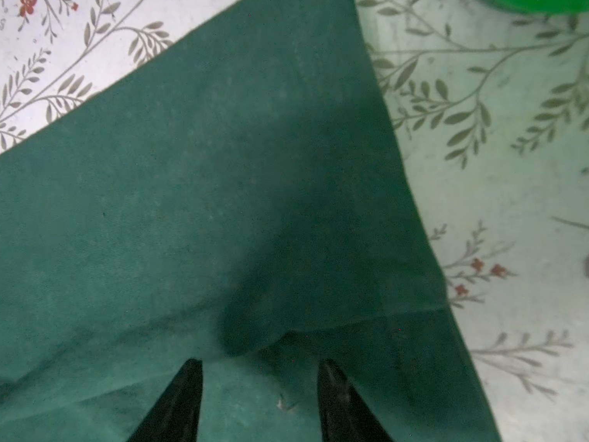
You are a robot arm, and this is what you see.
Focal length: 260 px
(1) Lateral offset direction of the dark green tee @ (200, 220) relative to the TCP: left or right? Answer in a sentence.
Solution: The dark green tee @ (200, 220) lies to the gripper's left.
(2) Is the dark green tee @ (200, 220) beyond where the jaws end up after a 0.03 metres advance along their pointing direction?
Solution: yes
